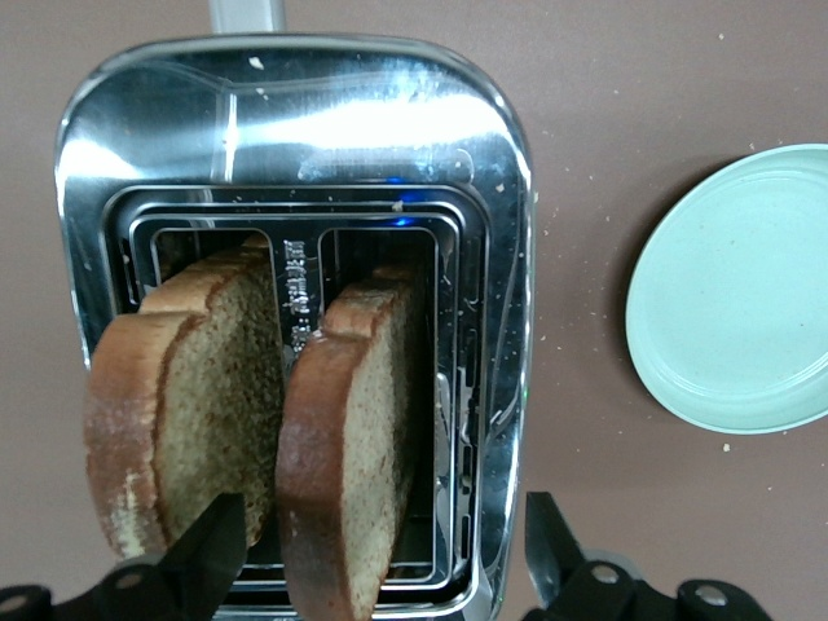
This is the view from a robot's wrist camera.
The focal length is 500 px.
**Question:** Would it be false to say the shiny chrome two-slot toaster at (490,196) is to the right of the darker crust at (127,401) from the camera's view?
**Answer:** no

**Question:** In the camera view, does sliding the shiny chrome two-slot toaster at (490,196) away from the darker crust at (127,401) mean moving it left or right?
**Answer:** right

